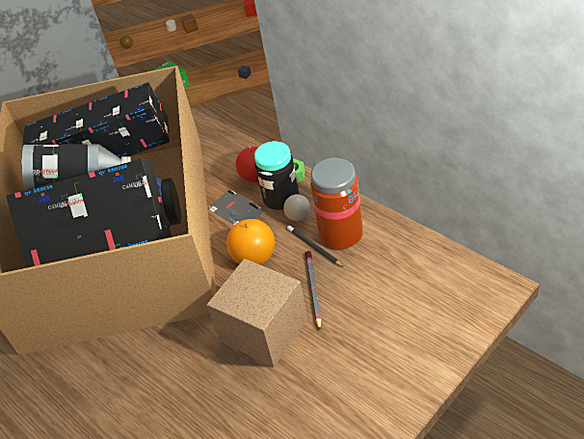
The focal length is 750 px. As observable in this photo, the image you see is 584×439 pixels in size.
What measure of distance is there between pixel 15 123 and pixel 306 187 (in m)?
0.513

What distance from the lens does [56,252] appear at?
3.495 feet

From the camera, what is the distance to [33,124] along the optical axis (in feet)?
3.950

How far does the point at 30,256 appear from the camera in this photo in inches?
42.01

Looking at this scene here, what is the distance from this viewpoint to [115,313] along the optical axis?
1079 mm

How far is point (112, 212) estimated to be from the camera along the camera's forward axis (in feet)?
3.476

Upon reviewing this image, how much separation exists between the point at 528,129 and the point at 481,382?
2.140 feet

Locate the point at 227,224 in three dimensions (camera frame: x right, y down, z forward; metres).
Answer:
(-0.105, 0.008, 1.237)

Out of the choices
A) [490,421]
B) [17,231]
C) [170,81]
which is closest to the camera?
[17,231]

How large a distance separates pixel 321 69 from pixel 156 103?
1.799 feet

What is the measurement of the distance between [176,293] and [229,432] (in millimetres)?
211

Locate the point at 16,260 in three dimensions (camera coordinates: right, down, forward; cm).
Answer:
(-42.6, 6.4, 117.1)

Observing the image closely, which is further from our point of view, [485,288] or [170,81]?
[170,81]

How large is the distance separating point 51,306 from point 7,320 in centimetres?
6.8

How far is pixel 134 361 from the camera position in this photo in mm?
1075

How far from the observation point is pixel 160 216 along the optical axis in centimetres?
107.5

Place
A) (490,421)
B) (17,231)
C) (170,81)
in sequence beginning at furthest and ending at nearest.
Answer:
(490,421) → (170,81) → (17,231)

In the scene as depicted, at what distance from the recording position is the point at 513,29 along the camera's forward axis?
1225mm

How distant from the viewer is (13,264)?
3.780 feet

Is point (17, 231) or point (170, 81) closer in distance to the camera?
point (17, 231)

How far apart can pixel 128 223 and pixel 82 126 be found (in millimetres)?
204

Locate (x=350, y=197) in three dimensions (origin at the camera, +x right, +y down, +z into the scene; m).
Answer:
(0.084, -0.032, 1.089)
